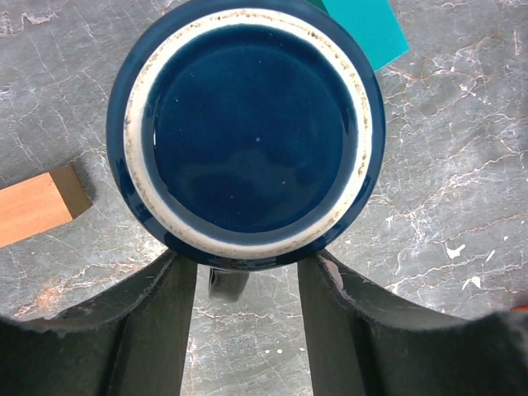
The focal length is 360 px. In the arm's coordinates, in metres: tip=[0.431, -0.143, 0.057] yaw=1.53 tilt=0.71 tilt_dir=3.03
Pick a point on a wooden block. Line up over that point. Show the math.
Wooden block: at (17, 212)
Where the gripper would land: (246, 243)
Gap right in the picture ≈ -0.103 m
Gap up in the picture ≈ 0.012 m
Picture right, in the arm's axes = (cos(yaw), sin(yaw)) = (cos(1.53), sin(1.53)) = (0.041, 0.999)
Picture up, in the arm's axes = (-sin(yaw), cos(yaw)) = (-0.999, 0.041)
Move = gap right × picture right + gap up × picture up = -0.103 × (0.041, 0.999) + 0.012 × (-0.999, 0.041) = (-0.016, -0.102) m
Target = tip + move = (0.431, -0.143) + (-0.016, -0.102) = (0.415, -0.245) m
Distance to move = √((-0.016)² + (-0.102)²) = 0.103 m
Already lined up (within 0.02 m)? 0.103 ≥ 0.02, so no
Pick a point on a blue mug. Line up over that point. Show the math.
Blue mug: at (246, 121)
Where the gripper would land: (246, 243)
Gap right in the picture ≈ -0.002 m
Gap up in the picture ≈ 0.048 m
Picture right, in the arm's axes = (cos(yaw), sin(yaw)) = (cos(1.53), sin(1.53)) = (0.041, 0.999)
Picture up, in the arm's axes = (-sin(yaw), cos(yaw)) = (-0.999, 0.041)
Move = gap right × picture right + gap up × picture up = -0.002 × (0.041, 0.999) + 0.048 × (-0.999, 0.041) = (-0.048, 0.000) m
Target = tip + move = (0.431, -0.143) + (-0.048, 0.000) = (0.383, -0.143) m
Distance to move = √((-0.048)² + 0.000²) = 0.048 m
Already lined up (within 0.02 m)? 0.048 ≥ 0.02, so no
